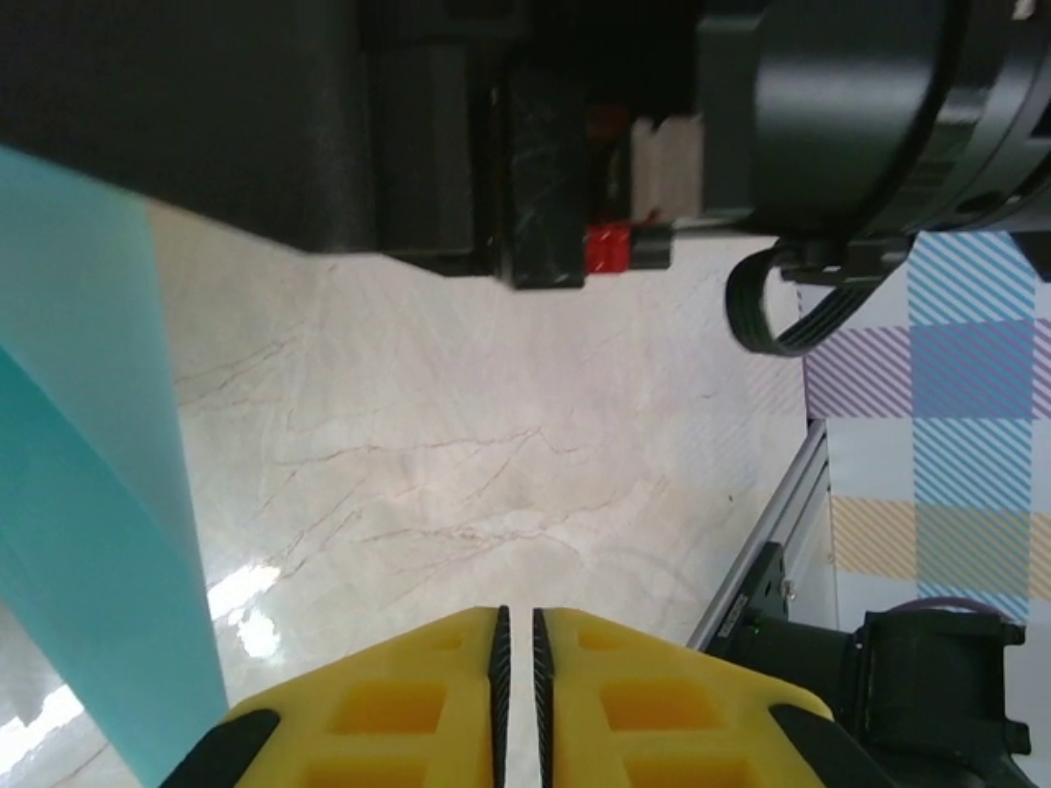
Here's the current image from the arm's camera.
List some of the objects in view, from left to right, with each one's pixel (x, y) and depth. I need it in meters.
1. teal plastic sheet: [100, 562], 0.116 m
2. checkered tablecloth: [935, 398], 0.578 m

